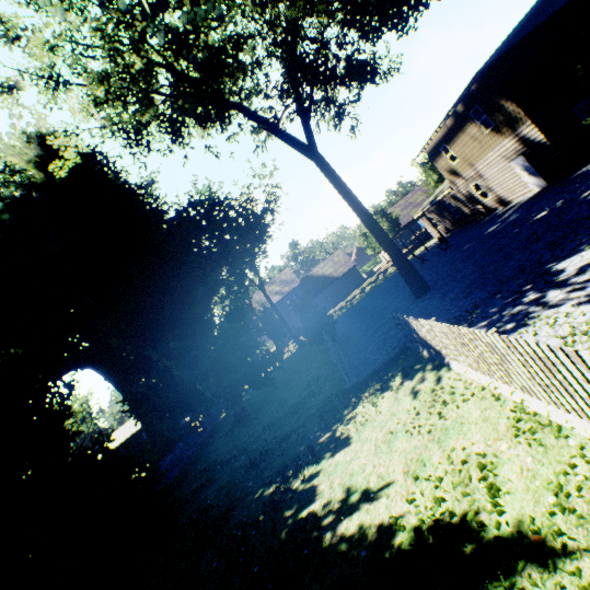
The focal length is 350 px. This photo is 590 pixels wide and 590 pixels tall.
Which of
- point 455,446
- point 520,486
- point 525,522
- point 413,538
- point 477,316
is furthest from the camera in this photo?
point 477,316

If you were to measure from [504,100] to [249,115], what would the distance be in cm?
1350

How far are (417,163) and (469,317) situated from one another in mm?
40521

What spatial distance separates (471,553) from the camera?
385 centimetres

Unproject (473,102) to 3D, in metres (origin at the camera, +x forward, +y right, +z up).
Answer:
(19.02, 10.22, 11.01)

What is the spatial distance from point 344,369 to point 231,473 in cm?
577

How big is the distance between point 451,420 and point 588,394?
2913 mm

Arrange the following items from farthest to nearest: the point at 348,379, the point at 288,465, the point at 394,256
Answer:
the point at 394,256 > the point at 348,379 > the point at 288,465

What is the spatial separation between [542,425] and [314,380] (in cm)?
1828

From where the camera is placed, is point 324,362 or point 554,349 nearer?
point 554,349

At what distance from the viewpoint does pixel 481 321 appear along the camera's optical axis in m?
9.01

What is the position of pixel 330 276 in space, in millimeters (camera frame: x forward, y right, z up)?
(64168, 6570, 3473)

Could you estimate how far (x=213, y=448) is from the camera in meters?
24.7

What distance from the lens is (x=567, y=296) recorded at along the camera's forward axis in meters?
6.92

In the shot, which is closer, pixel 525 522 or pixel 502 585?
pixel 502 585

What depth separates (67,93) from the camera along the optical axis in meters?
19.6

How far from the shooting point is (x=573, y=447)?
4.00m

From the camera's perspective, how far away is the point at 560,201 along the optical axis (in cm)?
1361

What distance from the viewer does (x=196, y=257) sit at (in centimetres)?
2743

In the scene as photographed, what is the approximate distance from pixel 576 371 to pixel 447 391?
4.01 m

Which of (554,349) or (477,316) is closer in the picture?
(554,349)

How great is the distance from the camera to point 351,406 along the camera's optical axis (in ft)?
34.6

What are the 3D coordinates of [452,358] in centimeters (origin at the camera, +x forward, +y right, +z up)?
(782, 357, -143)
